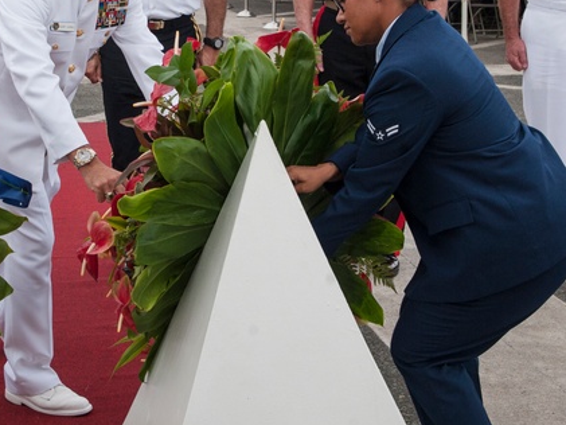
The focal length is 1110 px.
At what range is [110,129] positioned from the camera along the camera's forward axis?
5.41 m

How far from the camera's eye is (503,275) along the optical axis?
2918 mm

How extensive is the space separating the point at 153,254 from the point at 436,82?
0.81 m

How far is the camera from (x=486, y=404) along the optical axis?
13.3 ft

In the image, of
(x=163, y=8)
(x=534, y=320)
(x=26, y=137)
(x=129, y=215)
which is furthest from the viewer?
(x=163, y=8)

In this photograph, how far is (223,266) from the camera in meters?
2.35

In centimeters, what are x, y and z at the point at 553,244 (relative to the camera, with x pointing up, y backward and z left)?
(-8, -294, -69)

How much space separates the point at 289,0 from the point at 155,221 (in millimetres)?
22491

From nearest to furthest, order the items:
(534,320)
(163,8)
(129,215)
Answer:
1. (129,215)
2. (534,320)
3. (163,8)

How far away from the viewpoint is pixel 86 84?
36.1 feet

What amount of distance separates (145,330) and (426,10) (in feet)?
3.65

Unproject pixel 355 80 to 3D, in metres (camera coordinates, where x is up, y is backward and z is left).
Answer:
(0.59, -4.94, -0.32)

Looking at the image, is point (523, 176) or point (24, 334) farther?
point (24, 334)

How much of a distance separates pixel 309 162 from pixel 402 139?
0.32 m

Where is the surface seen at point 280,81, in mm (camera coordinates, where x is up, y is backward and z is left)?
(329, -2787, 7)

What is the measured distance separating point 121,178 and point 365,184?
64 cm

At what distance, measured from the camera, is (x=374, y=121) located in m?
2.74

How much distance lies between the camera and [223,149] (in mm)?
2650

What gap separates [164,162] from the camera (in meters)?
2.60

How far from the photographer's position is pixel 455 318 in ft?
9.77

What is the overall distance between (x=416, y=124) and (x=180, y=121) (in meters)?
0.60

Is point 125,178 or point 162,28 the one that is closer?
point 125,178

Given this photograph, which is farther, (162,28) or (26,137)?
(162,28)
